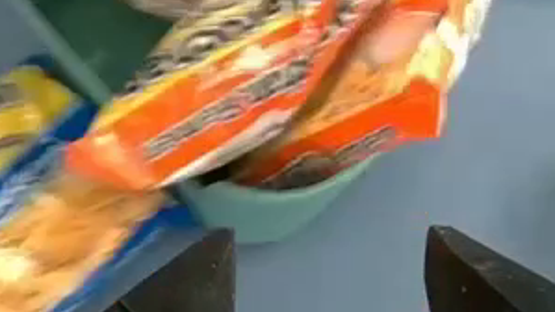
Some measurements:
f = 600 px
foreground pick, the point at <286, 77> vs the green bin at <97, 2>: The point at <286, 77>
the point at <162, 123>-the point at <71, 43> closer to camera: The point at <162, 123>
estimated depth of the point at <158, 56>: 0.212m
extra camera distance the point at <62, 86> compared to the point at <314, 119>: 0.079m
